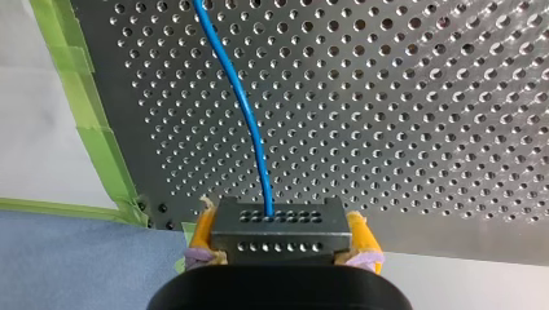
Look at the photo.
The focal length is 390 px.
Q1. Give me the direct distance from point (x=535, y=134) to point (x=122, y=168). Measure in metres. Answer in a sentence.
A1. In the real scene, point (x=535, y=134) and point (x=122, y=168) are separated by 0.416 metres, point to point.

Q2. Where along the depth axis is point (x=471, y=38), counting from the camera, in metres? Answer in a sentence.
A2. Point (x=471, y=38) appears at a camera distance of 0.290 metres.

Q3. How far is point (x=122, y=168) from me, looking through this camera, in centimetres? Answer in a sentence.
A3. From where the picture was taken, point (x=122, y=168) is about 45.5 centimetres away.

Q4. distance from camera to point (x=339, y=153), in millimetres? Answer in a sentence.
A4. The depth of point (x=339, y=153) is 377 millimetres.

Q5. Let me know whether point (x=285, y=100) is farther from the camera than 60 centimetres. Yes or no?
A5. No

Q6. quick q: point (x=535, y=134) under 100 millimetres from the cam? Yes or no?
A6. No

